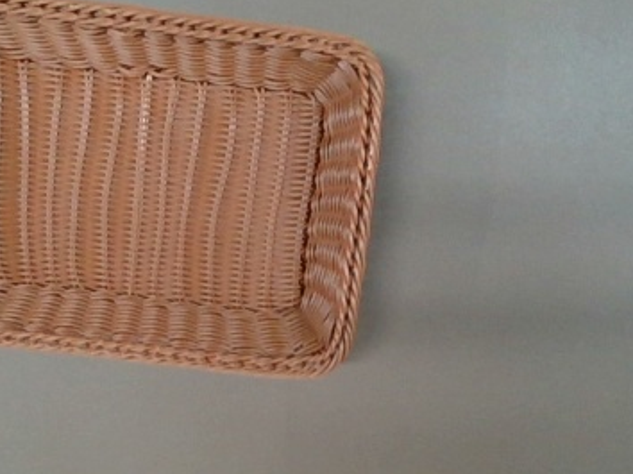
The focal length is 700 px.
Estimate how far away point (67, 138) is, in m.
0.534
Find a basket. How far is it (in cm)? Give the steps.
Location: (118, 181)
Edge pixels: (100, 354), (139, 9)
Size in pixels = √((139 - 100)² + (354 - 9)²) = 347 px
Physical size ≈ 24.5 cm
Distance from the camera = focal length × physical size / size in pixels = 700 × 24.5 / 347 = 49.4 cm
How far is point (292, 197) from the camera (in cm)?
54.8
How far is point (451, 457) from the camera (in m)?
0.597
